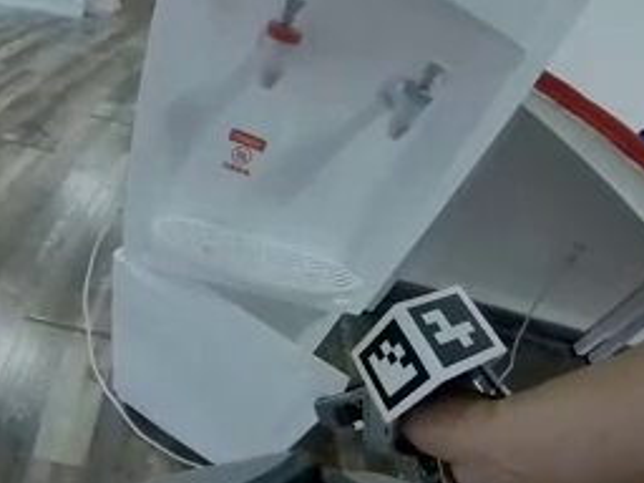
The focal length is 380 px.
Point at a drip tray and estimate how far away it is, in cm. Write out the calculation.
Location: (225, 255)
Edges: (154, 233), (352, 292)
Apparent size = sqrt((352 - 154)**2 + (292 - 233)**2) = 207 px
Physical size ~ 21.7 cm
Depth = focal length * physical size / apparent size = 380 * 21.7 / 207 = 39.8 cm
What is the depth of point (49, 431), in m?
0.55
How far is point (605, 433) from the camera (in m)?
0.17
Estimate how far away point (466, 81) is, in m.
0.26
